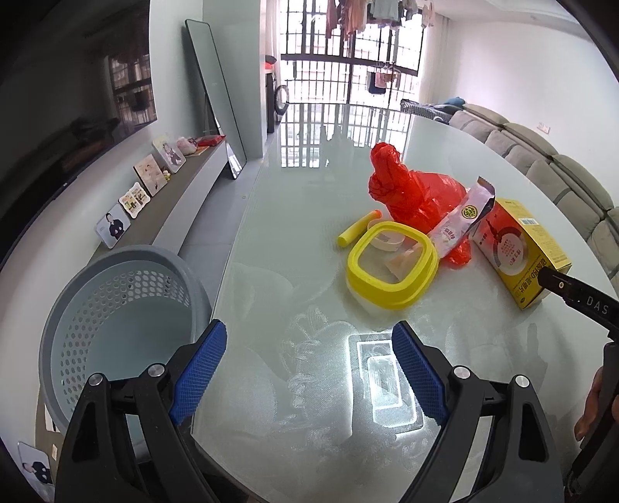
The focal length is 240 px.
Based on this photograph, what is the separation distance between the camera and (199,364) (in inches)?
3.11

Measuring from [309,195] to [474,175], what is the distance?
407mm

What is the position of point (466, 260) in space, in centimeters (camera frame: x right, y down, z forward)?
(17.0, 0.3, 21.3)

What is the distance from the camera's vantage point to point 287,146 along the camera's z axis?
430 millimetres

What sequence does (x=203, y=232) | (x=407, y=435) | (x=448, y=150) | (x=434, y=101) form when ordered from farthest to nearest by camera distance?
(x=434, y=101), (x=203, y=232), (x=448, y=150), (x=407, y=435)

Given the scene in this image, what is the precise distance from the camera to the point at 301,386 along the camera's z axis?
0.136m

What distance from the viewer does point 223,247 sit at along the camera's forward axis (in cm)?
130.1

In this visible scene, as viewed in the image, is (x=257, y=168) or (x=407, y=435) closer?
(x=407, y=435)

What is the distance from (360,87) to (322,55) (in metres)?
0.847

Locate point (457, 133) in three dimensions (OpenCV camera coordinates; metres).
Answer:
(0.642, -0.535, 0.765)

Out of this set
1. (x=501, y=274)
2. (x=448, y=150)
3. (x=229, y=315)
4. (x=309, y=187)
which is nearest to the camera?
(x=229, y=315)

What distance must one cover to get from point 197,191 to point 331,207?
1.155 metres

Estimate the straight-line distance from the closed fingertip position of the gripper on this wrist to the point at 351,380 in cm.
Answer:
5.5

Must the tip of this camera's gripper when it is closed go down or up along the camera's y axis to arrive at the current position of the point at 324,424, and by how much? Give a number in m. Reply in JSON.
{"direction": "down", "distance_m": 0.067}

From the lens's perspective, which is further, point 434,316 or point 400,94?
point 400,94

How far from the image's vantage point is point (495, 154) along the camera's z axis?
64.9 cm

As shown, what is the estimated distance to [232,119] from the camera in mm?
1826

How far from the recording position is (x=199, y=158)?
1297 millimetres

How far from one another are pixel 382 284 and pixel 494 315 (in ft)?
0.432

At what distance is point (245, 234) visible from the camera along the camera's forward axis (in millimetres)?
238

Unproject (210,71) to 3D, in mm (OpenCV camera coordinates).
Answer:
(-778, -1479, 1321)

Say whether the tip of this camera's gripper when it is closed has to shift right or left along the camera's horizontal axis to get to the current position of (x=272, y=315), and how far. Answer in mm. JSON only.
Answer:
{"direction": "left", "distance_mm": 27}

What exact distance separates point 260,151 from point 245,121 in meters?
0.367

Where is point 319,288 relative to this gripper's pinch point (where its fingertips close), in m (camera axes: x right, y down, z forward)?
(0.009, -0.010, 0.062)

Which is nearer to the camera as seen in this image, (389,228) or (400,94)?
(389,228)

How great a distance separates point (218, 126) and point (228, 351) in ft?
6.247

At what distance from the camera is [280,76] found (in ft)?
9.082
